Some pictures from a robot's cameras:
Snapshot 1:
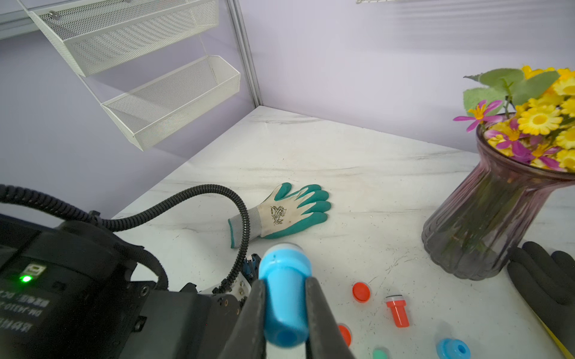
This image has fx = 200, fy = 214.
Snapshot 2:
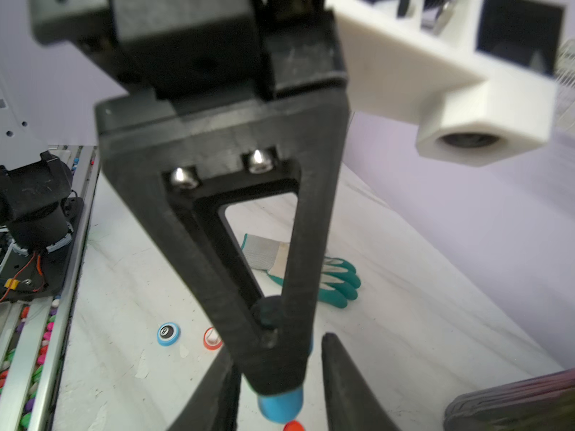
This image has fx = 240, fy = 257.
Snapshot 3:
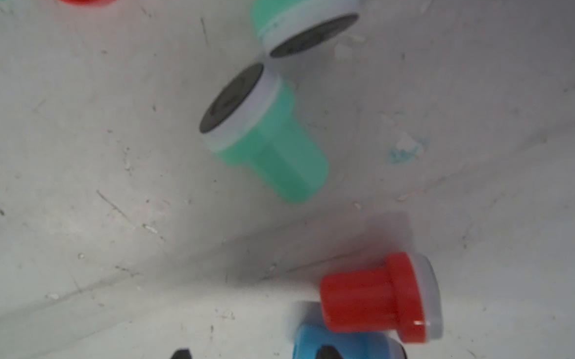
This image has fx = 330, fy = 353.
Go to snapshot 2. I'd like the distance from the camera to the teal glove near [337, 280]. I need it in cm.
42.7 centimetres
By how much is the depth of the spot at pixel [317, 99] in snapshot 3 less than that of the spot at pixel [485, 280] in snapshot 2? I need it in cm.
43.0 centimetres
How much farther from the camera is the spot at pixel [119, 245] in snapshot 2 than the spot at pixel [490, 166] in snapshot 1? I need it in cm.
18.9 centimetres
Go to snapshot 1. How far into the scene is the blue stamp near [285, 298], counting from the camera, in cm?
7.6 centimetres
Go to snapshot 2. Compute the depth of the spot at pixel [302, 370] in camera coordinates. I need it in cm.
7.1 centimetres
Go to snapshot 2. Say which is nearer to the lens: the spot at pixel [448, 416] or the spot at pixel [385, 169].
the spot at pixel [448, 416]
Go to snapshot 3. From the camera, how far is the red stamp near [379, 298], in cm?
10.8 centimetres
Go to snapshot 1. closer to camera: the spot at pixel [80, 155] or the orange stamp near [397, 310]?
the orange stamp near [397, 310]
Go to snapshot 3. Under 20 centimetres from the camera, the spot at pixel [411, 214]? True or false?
true
